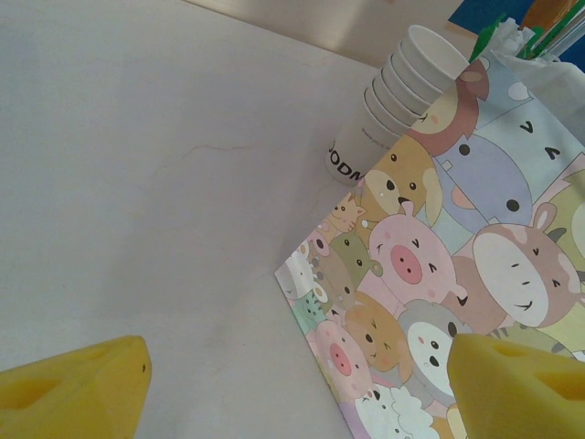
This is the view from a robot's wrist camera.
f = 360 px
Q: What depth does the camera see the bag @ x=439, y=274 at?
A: 21.3cm
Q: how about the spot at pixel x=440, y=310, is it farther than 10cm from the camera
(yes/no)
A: Yes
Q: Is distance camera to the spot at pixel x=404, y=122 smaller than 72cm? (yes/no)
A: Yes
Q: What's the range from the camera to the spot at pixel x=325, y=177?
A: 48.0cm
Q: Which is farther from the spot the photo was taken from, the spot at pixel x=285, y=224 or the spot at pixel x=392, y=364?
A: The spot at pixel x=285, y=224
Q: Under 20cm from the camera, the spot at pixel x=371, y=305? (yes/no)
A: No
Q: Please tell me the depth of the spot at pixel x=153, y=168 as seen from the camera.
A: 36.8cm
